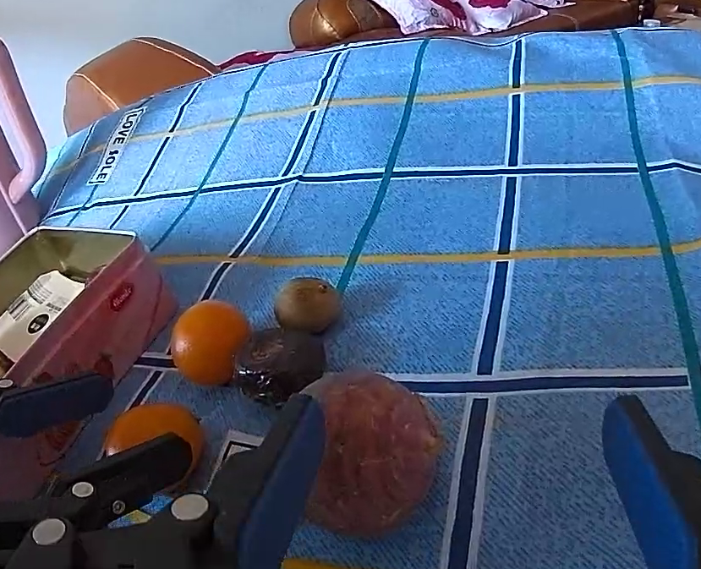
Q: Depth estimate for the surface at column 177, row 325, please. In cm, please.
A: Roughly 21.9 cm.
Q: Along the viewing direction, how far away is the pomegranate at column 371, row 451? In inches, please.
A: Approximately 5.2 in.
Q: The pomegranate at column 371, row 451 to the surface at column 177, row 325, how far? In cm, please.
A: I get 12.2 cm.
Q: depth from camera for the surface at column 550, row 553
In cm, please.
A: Approximately 12.5 cm.
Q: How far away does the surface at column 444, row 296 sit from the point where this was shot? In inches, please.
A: Looks like 9.0 in.
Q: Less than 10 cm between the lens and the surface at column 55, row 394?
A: no
